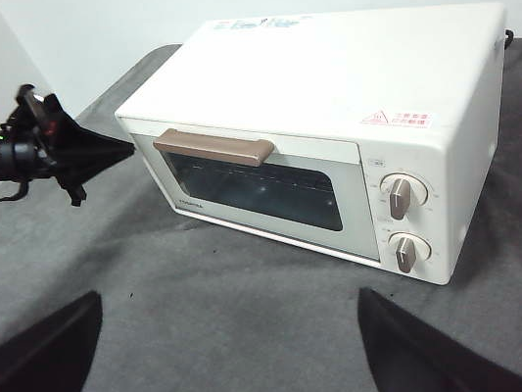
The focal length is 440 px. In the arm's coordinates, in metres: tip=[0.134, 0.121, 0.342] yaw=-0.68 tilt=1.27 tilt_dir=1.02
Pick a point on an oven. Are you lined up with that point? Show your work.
Oven: pixel (319, 73)
Where the gripper would land, going straight down: below the picture
Offset right in the picture ≈ 0.051 m
Offset up in the picture ≈ 0.330 m
Picture right, in the arm's axes = (cos(yaw), sin(yaw)) = (cos(-0.68), sin(-0.68)) = (0.778, -0.629)
Picture up, in the arm's axes = (-sin(yaw), cos(yaw)) = (0.629, 0.778)
Move = offset right × picture right + offset up × picture up = 0.051 × (0.778, -0.629) + 0.330 × (0.629, 0.778) = (0.247, 0.225) m
Target = tip + move = (0.134, 0.121) + (0.247, 0.225) = (0.381, 0.346) m
Distance to move = √(0.247² + 0.225²) = 0.334 m
Lined up (within 0.02 m)? 0.334 ≥ 0.02, so no
